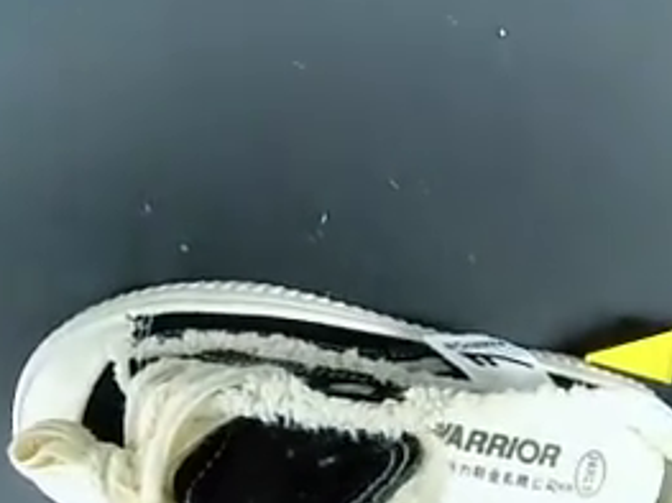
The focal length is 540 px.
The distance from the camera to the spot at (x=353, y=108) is 8.4 inches.
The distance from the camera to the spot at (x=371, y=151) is 8.3 inches.
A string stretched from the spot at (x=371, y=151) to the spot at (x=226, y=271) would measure 2.9 inches.
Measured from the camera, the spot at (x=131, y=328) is 6.9 inches away.
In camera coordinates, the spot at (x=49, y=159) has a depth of 9.0 inches.
